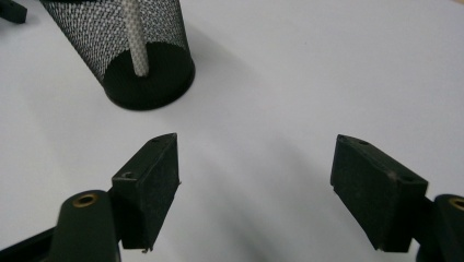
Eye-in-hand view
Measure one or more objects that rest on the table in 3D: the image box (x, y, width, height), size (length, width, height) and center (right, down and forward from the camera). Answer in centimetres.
black plastic part: [111, 134, 68, 116], [5.0, 1.4, 8.2], [-3.3, 3.4, 12.0] cm
black plastic part: [330, 135, 98, 117], [5.1, 1.4, 7.9], [6.0, 3.4, 11.9] cm
black plastic part: [103, 43, 92, 67], [7.6, 4.8, 2.5], [-6.8, -4.4, 20.2] cm

